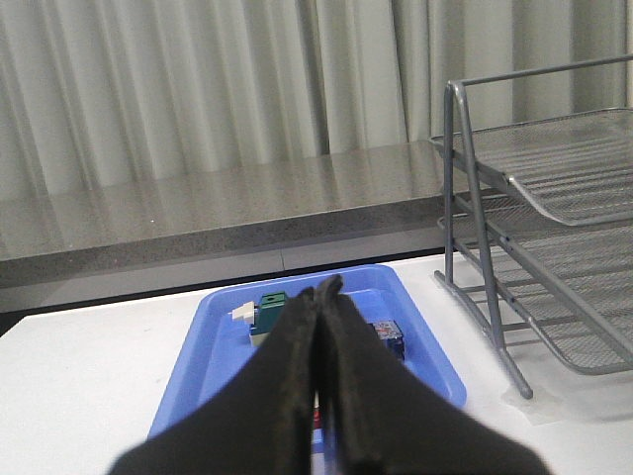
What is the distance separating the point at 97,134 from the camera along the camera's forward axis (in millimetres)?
1262

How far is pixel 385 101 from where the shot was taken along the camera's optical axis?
126.5cm

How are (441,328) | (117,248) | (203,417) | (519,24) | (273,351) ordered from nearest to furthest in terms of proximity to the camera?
(203,417) < (273,351) < (441,328) < (117,248) < (519,24)

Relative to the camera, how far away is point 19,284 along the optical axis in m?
0.764

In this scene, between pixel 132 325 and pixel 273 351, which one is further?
pixel 132 325

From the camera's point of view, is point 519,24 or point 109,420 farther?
point 519,24

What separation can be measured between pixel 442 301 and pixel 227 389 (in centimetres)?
56.6

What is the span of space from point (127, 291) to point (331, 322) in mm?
746

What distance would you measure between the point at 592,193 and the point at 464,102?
14.5 centimetres

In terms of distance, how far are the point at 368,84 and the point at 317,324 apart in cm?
120.3

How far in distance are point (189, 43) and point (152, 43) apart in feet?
0.303

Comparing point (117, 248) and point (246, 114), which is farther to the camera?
point (246, 114)

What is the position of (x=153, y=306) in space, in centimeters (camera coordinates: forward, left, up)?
(72.9, 24.5, -13.6)

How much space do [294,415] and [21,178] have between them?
1451 millimetres

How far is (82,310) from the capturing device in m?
0.760

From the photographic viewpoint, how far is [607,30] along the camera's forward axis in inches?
47.82

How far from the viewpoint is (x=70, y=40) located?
1196mm

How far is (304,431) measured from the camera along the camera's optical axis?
75 millimetres

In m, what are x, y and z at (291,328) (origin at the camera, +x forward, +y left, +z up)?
(0.099, 0.005, -0.023)

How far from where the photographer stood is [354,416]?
7.0cm

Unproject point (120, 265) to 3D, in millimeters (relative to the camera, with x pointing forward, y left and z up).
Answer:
(759, 307, -78)

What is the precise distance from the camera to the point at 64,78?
1.242m

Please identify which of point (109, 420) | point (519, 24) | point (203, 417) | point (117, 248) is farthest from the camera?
point (519, 24)
